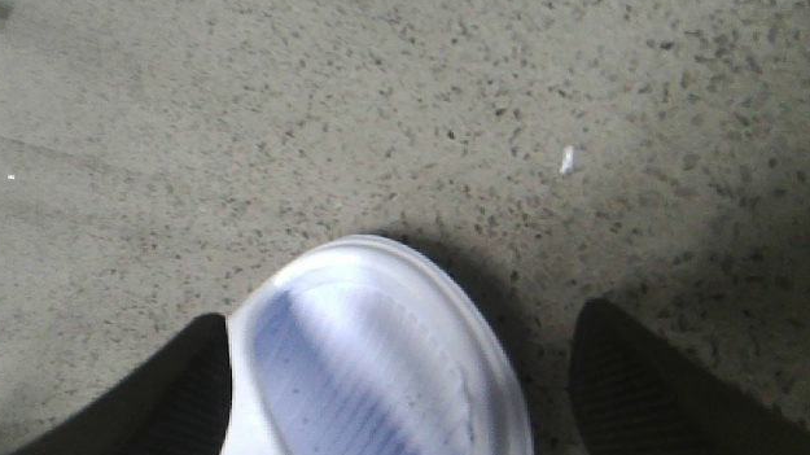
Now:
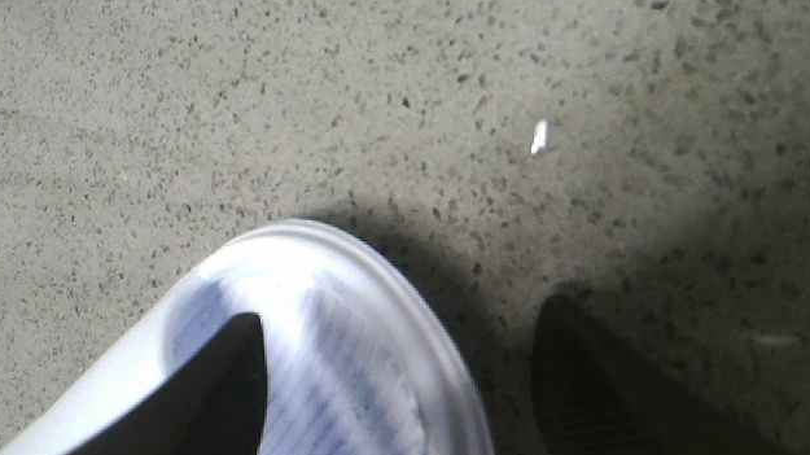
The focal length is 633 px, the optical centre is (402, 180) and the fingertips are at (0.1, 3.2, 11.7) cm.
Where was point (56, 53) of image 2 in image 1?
[141, 103]
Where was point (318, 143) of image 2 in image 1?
[374, 172]
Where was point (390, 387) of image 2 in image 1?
[440, 373]
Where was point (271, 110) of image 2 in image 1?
[332, 145]
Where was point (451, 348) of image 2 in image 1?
[495, 343]
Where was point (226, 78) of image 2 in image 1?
[293, 119]
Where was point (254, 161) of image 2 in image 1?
[318, 190]
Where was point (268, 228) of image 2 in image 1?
[332, 243]
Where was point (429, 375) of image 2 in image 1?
[475, 364]
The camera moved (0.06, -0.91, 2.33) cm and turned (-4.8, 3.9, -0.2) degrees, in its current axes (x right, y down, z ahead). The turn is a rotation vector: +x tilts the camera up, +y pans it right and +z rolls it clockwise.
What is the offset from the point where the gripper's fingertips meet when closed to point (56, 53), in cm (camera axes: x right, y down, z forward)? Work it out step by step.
In image 1: (141, 103)
Lens distortion: small
With the camera's turn undone = (141, 103) rotated by (4.8, -3.9, 0.2) degrees = (85, 44)
Shift in x = 85 - 56 = 29 px
Pixels from centre = 85 - 402 = -317 px
Depth = (focal length * move right - pixels from centre * move ahead) / shift = (633 * 0.06 - (-317) * 2.33) / 29 = (37.98 - (-738.61)) / 29 = 776.59 / 29 = 26.8 cm
Right of the camera ~ -14.5 cm
Down from the camera ~ -5.3 cm
From the fingertips = (right, down, depth) - fingertips = (-14.5, -5.3, 26.8) - (0.1, 3.2, 11.7) = (-14.6, -8.5, 15.1) cm
Would the fingertips close on that exact spot? no
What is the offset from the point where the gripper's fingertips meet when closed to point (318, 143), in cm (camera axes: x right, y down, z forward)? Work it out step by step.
In image 1: (374, 172)
Lens distortion: small
With the camera's turn undone = (374, 172) rotated by (4.8, -3.9, 0.2) degrees = (330, 118)
Shift in y = 118 - 143 = -25 px
Pixels from centre = 118 - 180 = -62 px
Depth = (focal length * move down - pixels from centre * move ahead) / shift = (633 * (-0.91) - (-62) * 2.33) / (-25) = (-576.03 - (-144.46)) / (-25) = -431.57 / (-25) = 17.3 cm
Right of the camera = (x - centre x) * depth / focal length = (318 - 402) * 17.3 / 633 = -2.3 cm
Down from the camera = (y - centre y) * depth / focal length = (143 - 180) * 17.3 / 633 = -1.0 cm
From the fingertips = (right, down, depth) - fingertips = (-2.3, -1.0, 17.3) - (0.1, 3.2, 11.7) = (-2.4, -4.2, 5.6) cm
Would the fingertips close on that exact spot? no
